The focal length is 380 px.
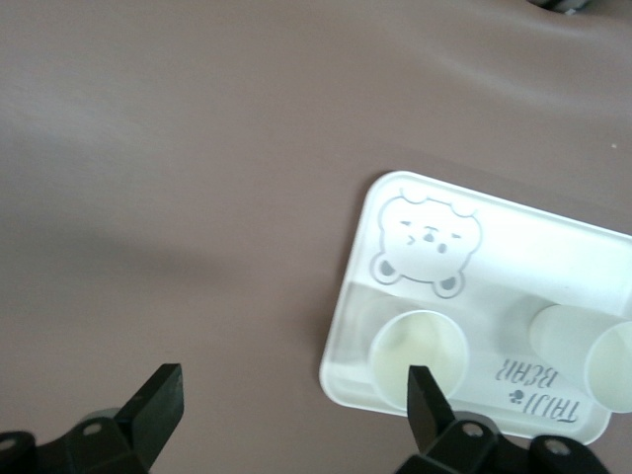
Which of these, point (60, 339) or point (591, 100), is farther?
point (591, 100)

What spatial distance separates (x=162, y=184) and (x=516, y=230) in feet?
1.072

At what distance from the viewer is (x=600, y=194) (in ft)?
1.230

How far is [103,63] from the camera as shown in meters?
0.307

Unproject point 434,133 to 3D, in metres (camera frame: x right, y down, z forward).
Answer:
(0.105, -0.098, 0.348)

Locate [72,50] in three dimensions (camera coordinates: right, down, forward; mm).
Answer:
(-197, -152, 303)

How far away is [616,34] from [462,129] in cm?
17.6

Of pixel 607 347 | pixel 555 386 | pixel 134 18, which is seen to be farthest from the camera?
pixel 555 386

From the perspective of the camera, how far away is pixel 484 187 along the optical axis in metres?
0.359

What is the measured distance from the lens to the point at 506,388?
384 mm

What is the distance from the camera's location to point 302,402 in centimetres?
35.7

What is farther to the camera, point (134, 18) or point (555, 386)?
point (555, 386)

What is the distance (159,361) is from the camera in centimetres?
33.6

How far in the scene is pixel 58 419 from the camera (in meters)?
0.330

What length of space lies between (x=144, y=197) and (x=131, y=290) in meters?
0.081

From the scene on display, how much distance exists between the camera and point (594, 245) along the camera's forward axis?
1.240 feet

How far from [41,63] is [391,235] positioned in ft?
1.048

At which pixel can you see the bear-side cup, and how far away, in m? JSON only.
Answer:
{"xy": [419, 351], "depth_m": 0.355}
